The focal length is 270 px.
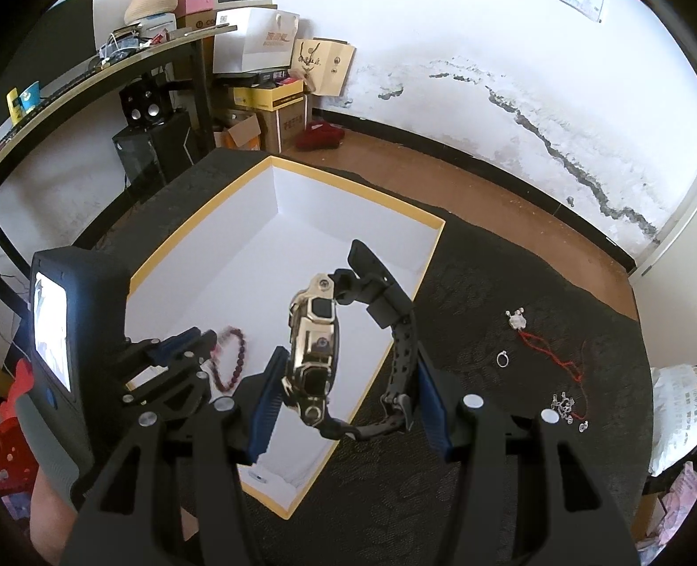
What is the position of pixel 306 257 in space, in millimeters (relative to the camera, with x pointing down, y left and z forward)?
(-34, 56, 364)

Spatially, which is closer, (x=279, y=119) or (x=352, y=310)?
(x=352, y=310)

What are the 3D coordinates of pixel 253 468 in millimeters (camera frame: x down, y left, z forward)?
(187, 96, 214)

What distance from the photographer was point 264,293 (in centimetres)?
32.8

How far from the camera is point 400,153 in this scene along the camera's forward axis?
4.637ft

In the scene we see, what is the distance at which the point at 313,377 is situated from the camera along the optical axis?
8.5 centimetres

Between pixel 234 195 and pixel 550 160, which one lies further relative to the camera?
pixel 550 160

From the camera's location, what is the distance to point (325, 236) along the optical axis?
0.387m

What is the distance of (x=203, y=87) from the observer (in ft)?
2.079

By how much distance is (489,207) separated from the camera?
1.232 m

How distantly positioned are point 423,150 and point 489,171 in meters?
0.410

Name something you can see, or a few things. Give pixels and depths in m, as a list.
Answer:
- dark patterned worktop [414, 486]: 0.220 m

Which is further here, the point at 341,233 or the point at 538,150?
the point at 538,150

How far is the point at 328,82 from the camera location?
3.859 feet

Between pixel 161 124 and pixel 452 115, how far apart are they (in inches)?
54.80

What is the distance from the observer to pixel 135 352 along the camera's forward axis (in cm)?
14.6

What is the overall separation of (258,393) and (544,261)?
1.750ft

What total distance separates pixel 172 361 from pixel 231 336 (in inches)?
5.68
